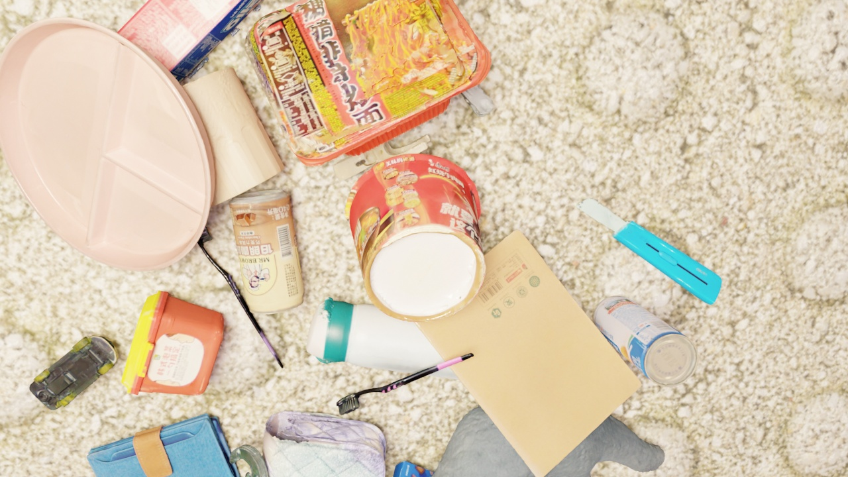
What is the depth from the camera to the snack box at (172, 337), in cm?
60.7
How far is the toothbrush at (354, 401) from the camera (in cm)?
62.5
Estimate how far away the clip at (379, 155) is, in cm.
61.7
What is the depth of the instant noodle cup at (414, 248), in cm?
57.3
